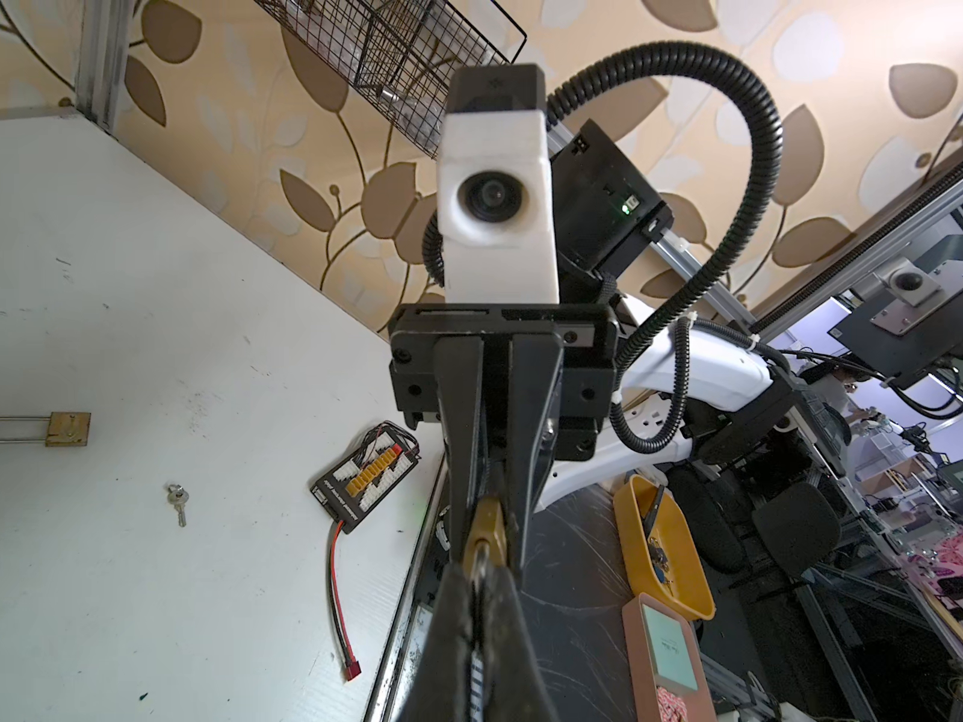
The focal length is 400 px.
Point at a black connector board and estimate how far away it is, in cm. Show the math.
Location: (355, 485)
Endpoints: (350, 453), (386, 494)
Size in pixels = √((386 - 350)² + (494 - 453)²) = 55 px
Real size ≈ 6.7 cm
Distance from the camera = focal length × real size / size in pixels = 400 × 6.7 / 55 = 48.7 cm
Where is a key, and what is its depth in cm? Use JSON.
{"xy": [178, 494], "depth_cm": 38.5}
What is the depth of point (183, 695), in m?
0.311
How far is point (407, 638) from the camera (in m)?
0.436
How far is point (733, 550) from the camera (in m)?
1.189
